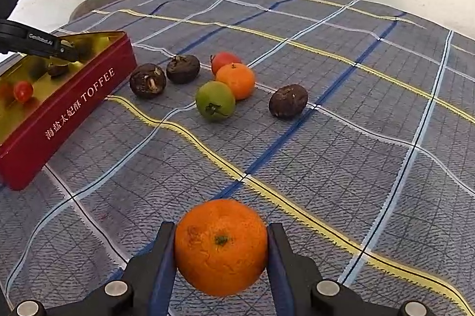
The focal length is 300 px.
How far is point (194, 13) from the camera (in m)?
0.510
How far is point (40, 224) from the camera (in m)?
0.212
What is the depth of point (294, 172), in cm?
22.7
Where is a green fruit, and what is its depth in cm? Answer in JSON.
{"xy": [216, 101], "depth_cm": 26.0}
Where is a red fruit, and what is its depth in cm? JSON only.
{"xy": [222, 59], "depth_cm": 31.6}
